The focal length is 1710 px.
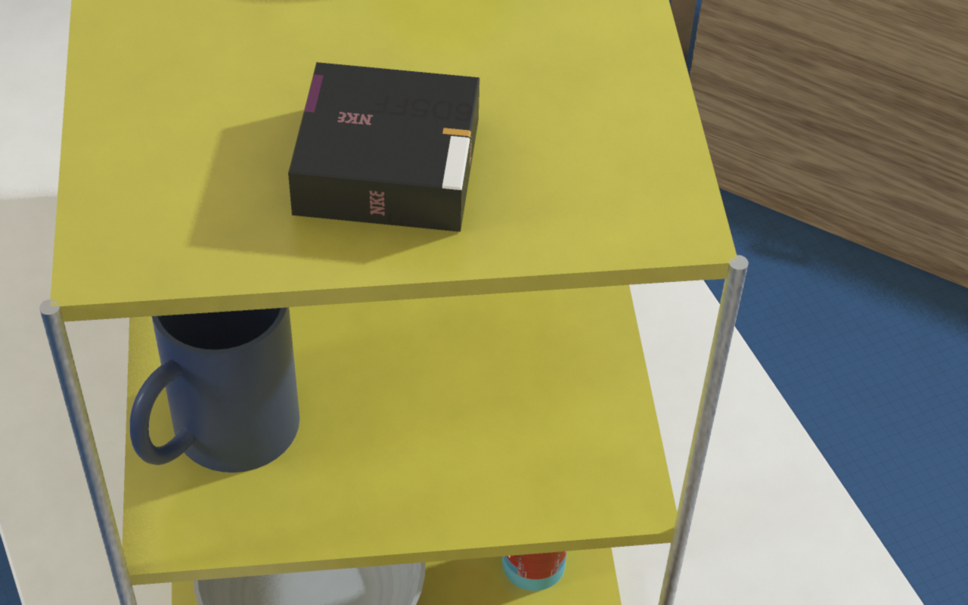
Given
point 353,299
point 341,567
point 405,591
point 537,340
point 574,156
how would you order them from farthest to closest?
point 405,591 > point 537,340 > point 341,567 > point 574,156 > point 353,299

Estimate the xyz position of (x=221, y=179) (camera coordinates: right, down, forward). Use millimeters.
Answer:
(-121, -57, 792)

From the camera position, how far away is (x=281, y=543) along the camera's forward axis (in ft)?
3.049

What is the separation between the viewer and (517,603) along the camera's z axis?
1165 millimetres

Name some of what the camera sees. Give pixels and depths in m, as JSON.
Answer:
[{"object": "box", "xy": [385, 147], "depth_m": 0.767}]

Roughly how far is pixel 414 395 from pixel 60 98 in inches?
24.82

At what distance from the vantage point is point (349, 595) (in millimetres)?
1161

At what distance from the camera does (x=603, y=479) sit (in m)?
0.961

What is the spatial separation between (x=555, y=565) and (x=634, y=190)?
0.427 meters

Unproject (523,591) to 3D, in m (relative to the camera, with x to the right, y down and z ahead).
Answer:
(0.027, 0.197, 1.171)

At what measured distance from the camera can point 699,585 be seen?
1.190 meters

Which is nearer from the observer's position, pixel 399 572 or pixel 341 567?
pixel 341 567

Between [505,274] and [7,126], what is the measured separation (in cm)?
82.6

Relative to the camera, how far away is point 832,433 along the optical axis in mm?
2043

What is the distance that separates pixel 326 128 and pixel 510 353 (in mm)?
280

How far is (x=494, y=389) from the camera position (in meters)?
0.999

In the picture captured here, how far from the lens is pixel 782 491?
1242mm

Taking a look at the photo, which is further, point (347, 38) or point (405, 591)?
point (405, 591)
